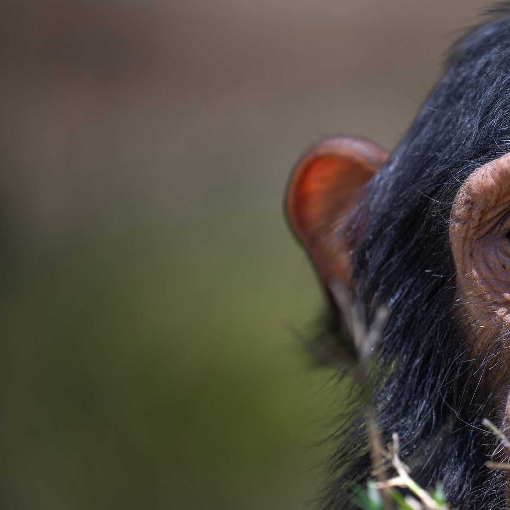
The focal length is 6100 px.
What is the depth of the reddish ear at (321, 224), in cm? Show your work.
Endpoints: (372, 142), (326, 295)
Actual size ~ 5.4 cm
Size in pixels = sqrt((372 - 326)**2 + (295 - 142)**2) = 160 px
Distance from the camera = focal length * actual size / size in pixels = 6100 * 5.4 / 160 = 205.9 cm
